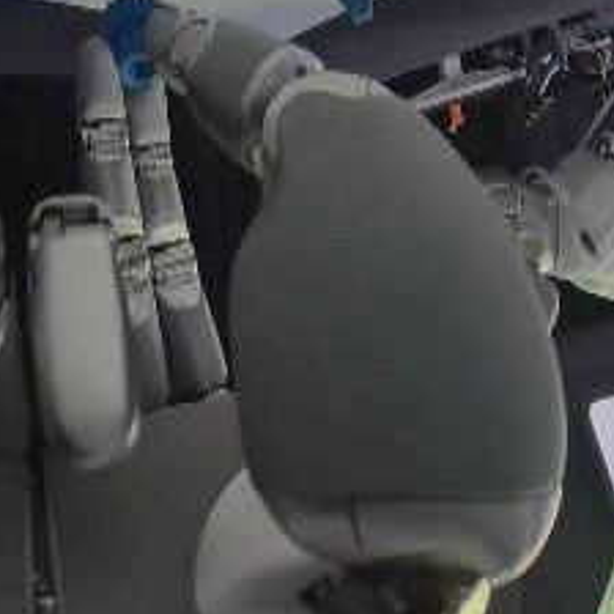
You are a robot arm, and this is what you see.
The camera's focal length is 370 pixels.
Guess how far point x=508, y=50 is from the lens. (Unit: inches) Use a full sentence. From the look of it, point x=508, y=50 is 47.8 inches from the camera.
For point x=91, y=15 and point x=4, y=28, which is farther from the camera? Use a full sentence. Ranking point x=91, y=15 and point x=4, y=28 by depth, the farther comes out as point x=91, y=15.
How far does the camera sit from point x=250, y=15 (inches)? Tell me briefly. Measured from the camera, point x=250, y=15 is 7.5 inches away.
